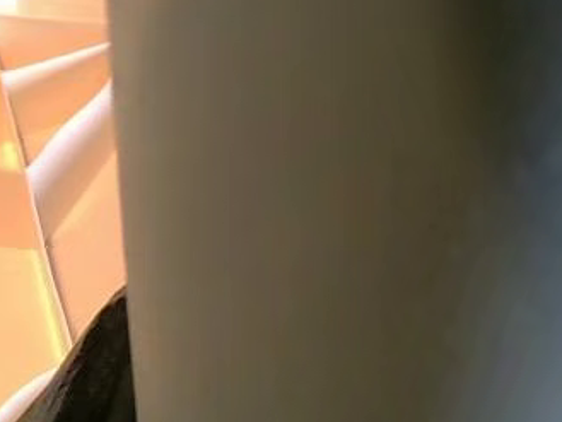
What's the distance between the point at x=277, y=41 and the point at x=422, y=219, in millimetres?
14 mm

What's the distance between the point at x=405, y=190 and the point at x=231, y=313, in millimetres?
15 mm

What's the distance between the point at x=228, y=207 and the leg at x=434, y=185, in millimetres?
13 mm

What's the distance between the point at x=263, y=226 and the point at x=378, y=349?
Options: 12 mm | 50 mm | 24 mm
12 mm

